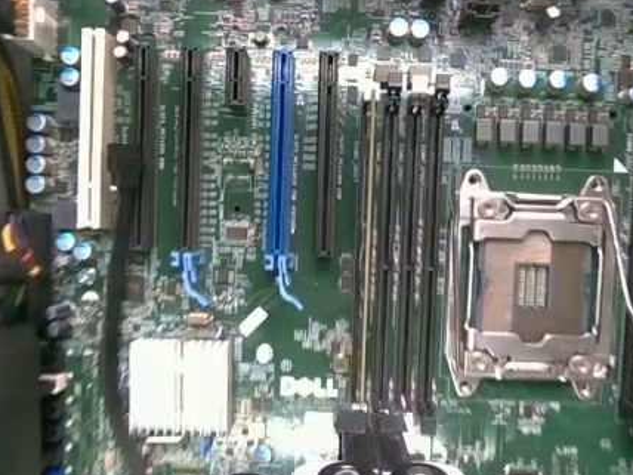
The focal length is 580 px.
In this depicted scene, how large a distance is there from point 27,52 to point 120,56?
0.147 ft

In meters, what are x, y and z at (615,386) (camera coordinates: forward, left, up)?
(0.261, -0.139, -0.069)

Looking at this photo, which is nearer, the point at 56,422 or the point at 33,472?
the point at 33,472

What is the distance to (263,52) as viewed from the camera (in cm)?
26.6

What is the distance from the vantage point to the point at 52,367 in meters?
0.269

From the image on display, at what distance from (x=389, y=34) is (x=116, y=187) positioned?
13.8 centimetres

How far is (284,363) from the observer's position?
0.266 meters

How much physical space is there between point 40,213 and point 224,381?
10.9cm

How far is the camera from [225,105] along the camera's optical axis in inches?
10.51

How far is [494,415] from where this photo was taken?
0.864ft

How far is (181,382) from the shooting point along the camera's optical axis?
0.851 feet

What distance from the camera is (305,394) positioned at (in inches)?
10.48

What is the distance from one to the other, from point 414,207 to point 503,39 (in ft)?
0.284

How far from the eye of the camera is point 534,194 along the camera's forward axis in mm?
258

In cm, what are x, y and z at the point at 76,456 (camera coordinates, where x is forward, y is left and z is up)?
(27.1, 11.2, -10.2)
